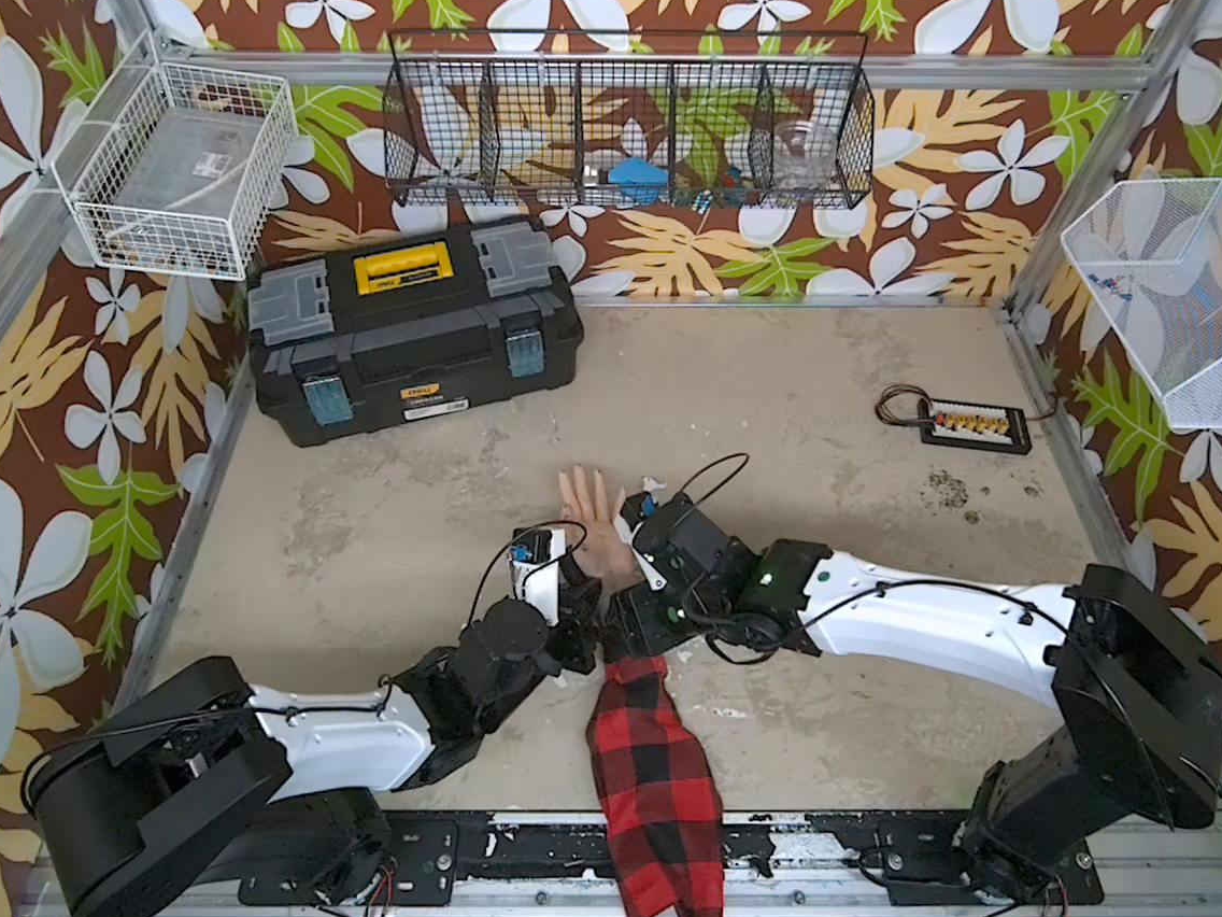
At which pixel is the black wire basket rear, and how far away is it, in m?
(510, 120), 0.995 m
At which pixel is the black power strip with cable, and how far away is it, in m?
(976, 426), 1.070 m
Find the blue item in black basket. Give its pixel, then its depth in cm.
(641, 182), 95.8 cm
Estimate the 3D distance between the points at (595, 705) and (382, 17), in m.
0.806
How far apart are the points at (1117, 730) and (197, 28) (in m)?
1.094
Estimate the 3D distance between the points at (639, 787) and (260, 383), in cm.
63.3
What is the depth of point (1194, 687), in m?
0.468
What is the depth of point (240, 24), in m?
0.920
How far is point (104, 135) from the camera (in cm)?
81.9
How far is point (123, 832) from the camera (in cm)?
43.0
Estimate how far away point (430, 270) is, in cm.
102.1
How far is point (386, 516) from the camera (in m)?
0.998
